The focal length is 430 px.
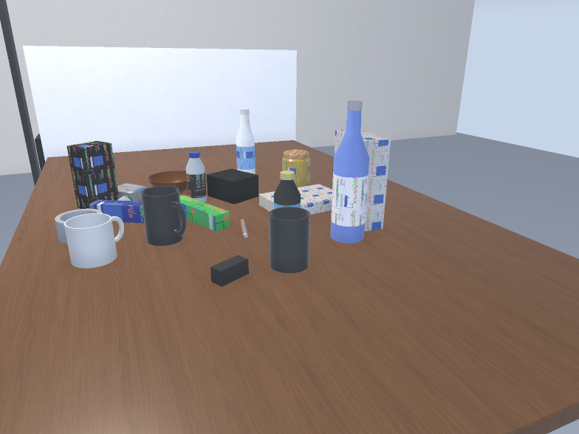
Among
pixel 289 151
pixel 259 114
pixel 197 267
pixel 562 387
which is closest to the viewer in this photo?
pixel 562 387

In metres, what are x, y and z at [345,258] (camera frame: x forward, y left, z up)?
(0.877, -0.115, -0.085)

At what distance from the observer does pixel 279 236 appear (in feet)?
2.61

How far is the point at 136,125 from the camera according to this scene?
5.998 feet

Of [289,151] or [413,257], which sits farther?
[289,151]

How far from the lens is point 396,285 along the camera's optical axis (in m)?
0.78

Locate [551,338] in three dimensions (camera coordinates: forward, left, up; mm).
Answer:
(630, -385, -179)

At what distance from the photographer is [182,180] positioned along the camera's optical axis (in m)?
1.36

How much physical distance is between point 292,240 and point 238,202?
448mm

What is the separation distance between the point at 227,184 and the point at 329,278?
0.51 meters

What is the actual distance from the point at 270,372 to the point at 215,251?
1.292 ft

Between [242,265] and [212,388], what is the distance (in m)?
0.29

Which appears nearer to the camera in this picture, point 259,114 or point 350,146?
point 350,146

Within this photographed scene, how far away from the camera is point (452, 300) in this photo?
72.9cm

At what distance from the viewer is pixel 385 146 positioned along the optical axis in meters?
0.96

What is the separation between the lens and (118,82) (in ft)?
5.74

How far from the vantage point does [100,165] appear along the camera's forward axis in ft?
3.68

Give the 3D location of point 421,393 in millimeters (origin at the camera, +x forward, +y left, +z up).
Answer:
(525, -162, -216)

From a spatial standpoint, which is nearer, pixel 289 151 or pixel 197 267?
pixel 197 267

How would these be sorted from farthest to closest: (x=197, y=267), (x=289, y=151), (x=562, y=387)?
(x=289, y=151)
(x=197, y=267)
(x=562, y=387)

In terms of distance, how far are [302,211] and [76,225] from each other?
45.5 cm

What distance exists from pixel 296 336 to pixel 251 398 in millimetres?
135

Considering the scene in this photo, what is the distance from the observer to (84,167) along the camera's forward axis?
1.09 meters
